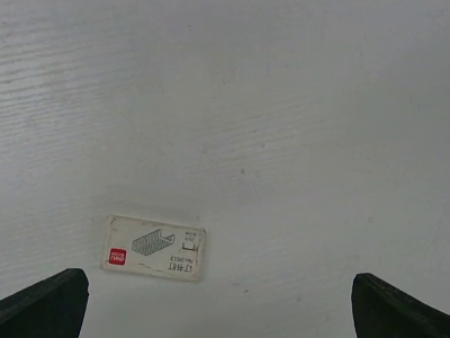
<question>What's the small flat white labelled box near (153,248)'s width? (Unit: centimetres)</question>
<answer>2.9</answer>
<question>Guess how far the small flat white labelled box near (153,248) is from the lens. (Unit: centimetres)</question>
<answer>24.0</answer>
